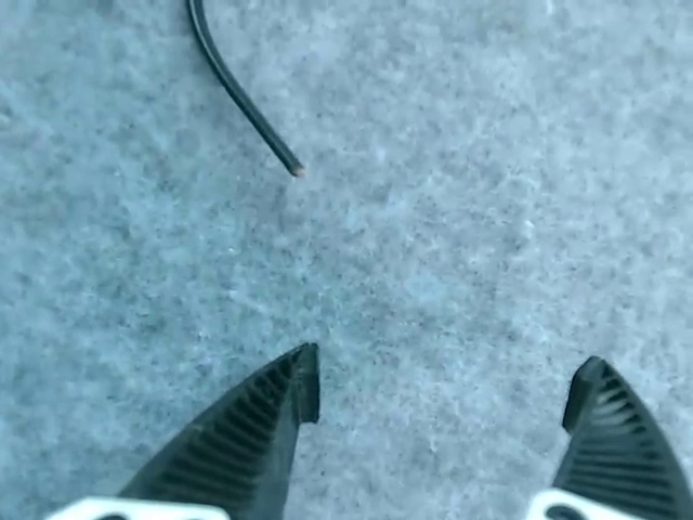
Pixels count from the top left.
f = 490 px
Question: Estimate, in the real 3D scene, the distance from the spot at <106, 347> to the spot at <366, 146>.
(a) 0.028 meters
(b) 0.084 meters
(c) 0.040 meters
(d) 0.058 meters
Answer: b

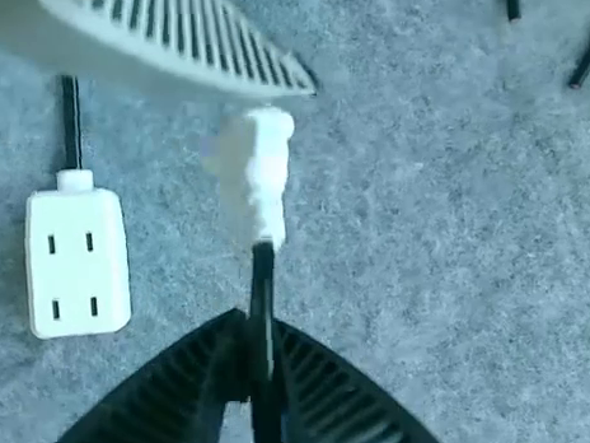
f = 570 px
Question: Estimate, in the real 3D scene, the distance from the spot at <327, 190> to the white outlet socket @ <78, 262>.
(a) 0.092 meters
(b) 0.046 meters
(c) 0.183 meters
Answer: a

